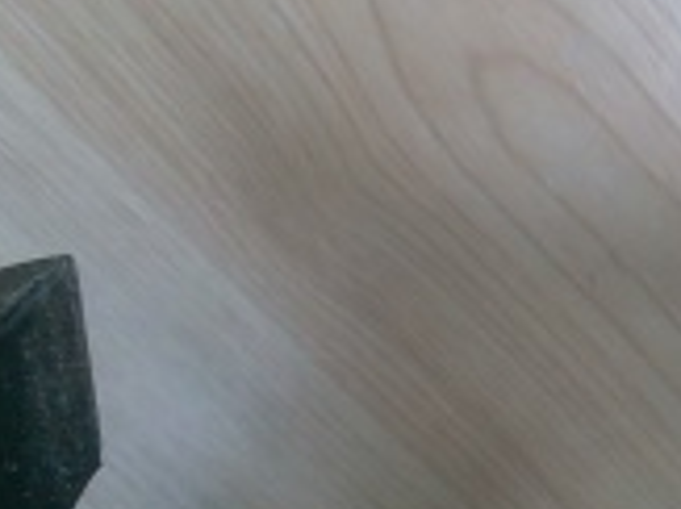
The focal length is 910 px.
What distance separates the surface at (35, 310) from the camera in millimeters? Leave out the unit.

87

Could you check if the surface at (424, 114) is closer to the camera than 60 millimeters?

no

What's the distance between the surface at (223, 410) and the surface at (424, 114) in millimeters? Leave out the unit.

52

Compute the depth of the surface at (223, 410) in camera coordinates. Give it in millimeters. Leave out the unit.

135

